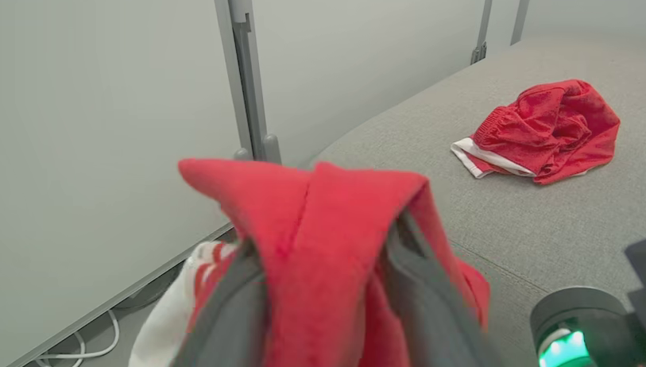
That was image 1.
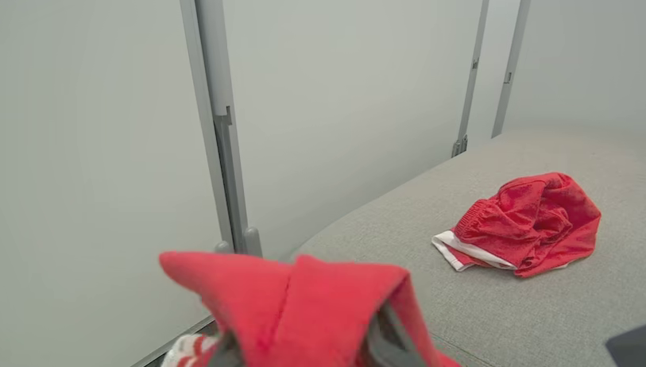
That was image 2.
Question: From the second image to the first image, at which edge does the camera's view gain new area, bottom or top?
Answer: Bottom

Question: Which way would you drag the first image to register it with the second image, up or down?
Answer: Down

